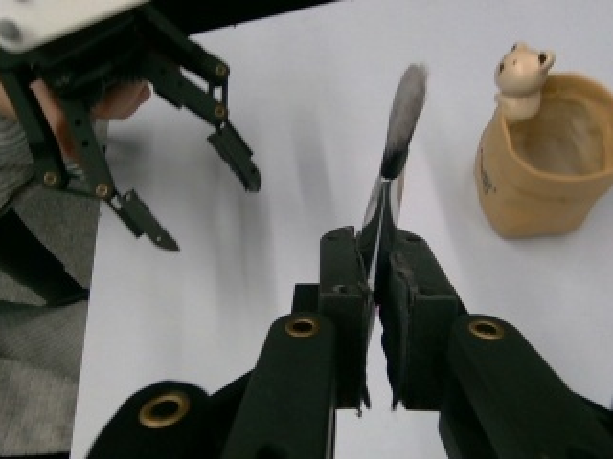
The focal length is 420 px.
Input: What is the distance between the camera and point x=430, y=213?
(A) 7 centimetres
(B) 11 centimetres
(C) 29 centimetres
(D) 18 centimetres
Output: C
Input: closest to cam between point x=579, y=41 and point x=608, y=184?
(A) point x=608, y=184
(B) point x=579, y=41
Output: A
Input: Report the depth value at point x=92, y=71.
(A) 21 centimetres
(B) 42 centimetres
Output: A
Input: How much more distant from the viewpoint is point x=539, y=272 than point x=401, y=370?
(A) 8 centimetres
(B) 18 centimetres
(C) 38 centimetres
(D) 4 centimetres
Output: B
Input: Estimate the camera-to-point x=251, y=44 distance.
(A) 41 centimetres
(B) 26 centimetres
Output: A
